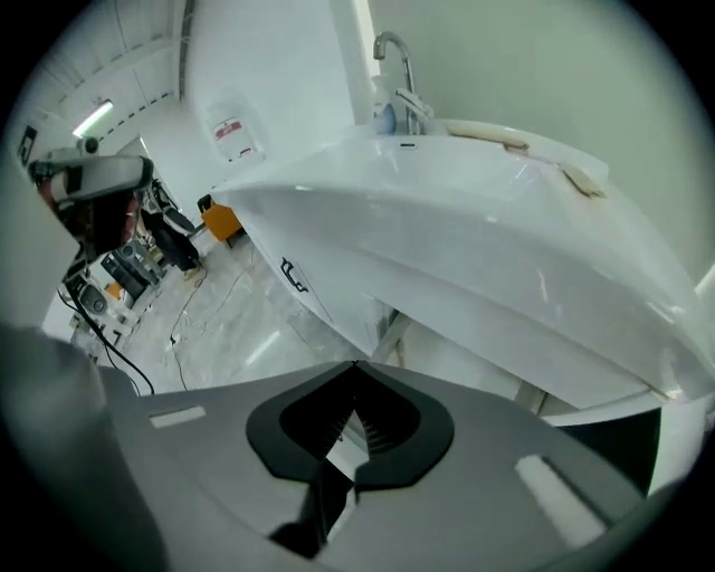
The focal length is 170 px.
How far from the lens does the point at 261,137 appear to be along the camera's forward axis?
88.0 centimetres

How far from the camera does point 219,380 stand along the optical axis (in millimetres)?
801

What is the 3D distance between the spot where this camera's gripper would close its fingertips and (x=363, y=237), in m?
0.091

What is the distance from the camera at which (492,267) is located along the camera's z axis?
0.250ft

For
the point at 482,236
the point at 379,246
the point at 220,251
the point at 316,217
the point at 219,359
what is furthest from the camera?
the point at 220,251

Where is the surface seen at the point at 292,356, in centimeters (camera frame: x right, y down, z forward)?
(-36.9, 42.2, 85.5)

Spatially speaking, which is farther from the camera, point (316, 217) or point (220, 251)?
point (220, 251)

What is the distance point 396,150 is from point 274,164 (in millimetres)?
396

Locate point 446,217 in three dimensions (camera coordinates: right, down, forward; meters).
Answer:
(0.044, -0.032, 0.077)

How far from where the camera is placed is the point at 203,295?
4.444 feet

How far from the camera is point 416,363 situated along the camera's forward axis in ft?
0.894

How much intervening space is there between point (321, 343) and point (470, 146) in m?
0.990

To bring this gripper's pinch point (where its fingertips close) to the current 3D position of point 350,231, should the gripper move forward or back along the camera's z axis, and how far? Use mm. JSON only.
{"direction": "forward", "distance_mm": 29}

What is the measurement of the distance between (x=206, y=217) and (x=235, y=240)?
51.3 centimetres

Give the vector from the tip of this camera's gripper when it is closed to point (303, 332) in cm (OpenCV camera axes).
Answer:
(-31.6, 24.8, 83.0)

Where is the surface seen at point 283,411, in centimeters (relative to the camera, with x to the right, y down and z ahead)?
(-2.7, 4.7, 4.9)

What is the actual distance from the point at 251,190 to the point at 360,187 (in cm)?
20.0

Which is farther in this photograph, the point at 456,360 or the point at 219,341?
the point at 219,341

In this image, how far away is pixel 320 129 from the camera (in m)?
0.581

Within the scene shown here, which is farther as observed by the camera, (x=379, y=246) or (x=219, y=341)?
(x=219, y=341)

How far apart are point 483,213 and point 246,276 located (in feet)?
5.662

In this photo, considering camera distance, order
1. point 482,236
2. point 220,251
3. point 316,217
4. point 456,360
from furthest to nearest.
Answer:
point 220,251 > point 456,360 > point 316,217 > point 482,236

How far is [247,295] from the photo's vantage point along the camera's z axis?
1.236 m

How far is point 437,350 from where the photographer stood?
0.903ft

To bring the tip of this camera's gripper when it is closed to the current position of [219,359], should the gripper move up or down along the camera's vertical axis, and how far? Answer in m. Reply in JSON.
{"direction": "down", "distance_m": 0.481}

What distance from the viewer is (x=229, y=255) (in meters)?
1.732
